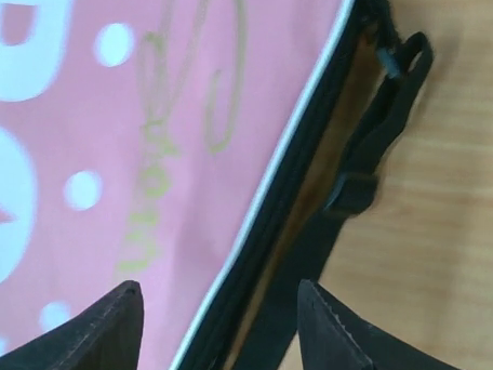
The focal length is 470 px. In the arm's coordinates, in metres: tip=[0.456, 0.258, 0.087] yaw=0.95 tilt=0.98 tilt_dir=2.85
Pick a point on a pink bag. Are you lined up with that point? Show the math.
Pink bag: at (137, 95)
Going straight down, the gripper lands at: (261, 282)
Gap right in the picture: about -0.051 m
Gap up in the picture: about 0.083 m
Picture right, in the arm's axes = (cos(yaw), sin(yaw)) = (cos(0.95), sin(0.95)) = (0.582, 0.813)
Picture up, in the arm's axes = (-sin(yaw), cos(yaw)) = (-0.813, 0.582)
Move = gap right * picture right + gap up * picture up = -0.051 * (0.582, 0.813) + 0.083 * (-0.813, 0.582) = (-0.097, 0.007) m
Goal = tip + move = (0.456, 0.258) + (-0.097, 0.007) = (0.359, 0.265) m
Length of the move = sqrt((-0.097)^2 + 0.007^2) = 0.097 m
Lined up (within 0.02 m)? 0.097 >= 0.02, so no
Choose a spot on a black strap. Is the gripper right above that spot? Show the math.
Black strap: at (408, 57)
Going straight down, the gripper lands at: (261, 282)
Gap right in the picture: about 0.060 m
Gap up in the picture: about 0.082 m
Picture right, in the arm's axes = (cos(yaw), sin(yaw)) = (cos(0.95), sin(0.95)) = (0.582, 0.813)
Picture up, in the arm's axes = (-sin(yaw), cos(yaw)) = (-0.813, 0.582)
Move = gap right * picture right + gap up * picture up = 0.060 * (0.582, 0.813) + 0.082 * (-0.813, 0.582) = (-0.032, 0.097) m
Goal = tip + move = (0.456, 0.258) + (-0.032, 0.097) = (0.424, 0.355) m
Length of the move = sqrt((-0.032)^2 + 0.097^2) = 0.102 m
Lined up (within 0.02 m)? 0.102 >= 0.02, so no
